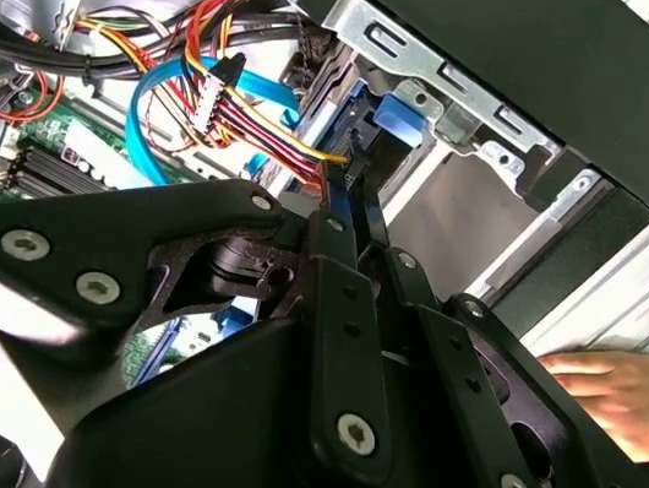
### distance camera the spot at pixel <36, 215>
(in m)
approx. 0.074 m

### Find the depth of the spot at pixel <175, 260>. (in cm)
approx. 9.2 cm

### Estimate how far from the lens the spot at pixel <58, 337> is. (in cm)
approx. 6.5 cm

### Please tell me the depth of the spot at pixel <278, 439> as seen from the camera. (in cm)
approx. 6.9 cm

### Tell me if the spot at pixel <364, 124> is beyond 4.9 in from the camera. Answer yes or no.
yes

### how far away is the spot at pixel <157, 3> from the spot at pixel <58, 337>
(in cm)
approx. 27.0 cm

